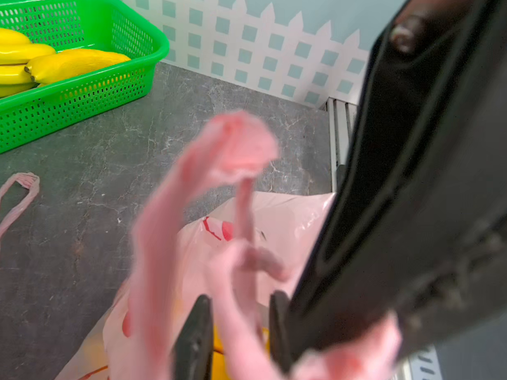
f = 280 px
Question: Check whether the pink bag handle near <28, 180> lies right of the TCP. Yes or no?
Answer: No.

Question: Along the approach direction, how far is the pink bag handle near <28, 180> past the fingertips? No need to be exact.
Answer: 0.27 m forward.

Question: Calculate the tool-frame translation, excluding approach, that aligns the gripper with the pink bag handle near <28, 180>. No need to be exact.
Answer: 0.29 m left, 0.09 m down.

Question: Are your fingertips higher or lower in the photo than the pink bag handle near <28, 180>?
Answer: Lower.

